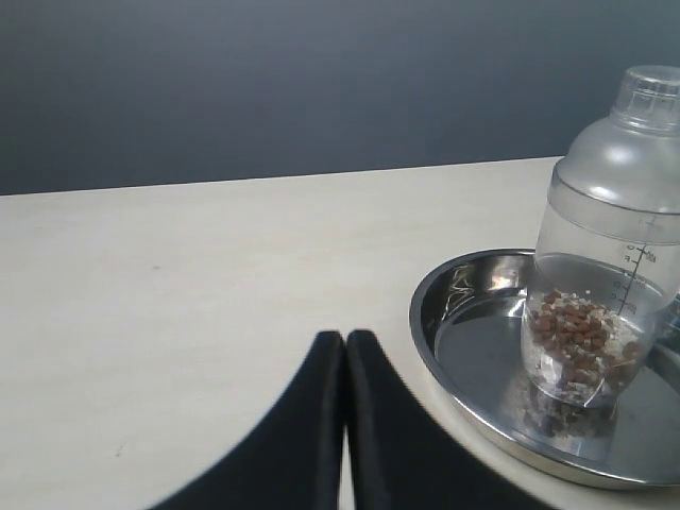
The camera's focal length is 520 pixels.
> Point to the dish, then give the depth in centimetres. Don't guess: give "missing" if it isn't shown.
(440,318), 43.0 cm
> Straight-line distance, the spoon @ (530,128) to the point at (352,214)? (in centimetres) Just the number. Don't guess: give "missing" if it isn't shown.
missing
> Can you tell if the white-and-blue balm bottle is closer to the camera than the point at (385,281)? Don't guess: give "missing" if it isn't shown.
missing
> Quick one: the point at (173,271) nearer the lens than the bottle? Don't guess: give "missing" if it isn't shown.
no
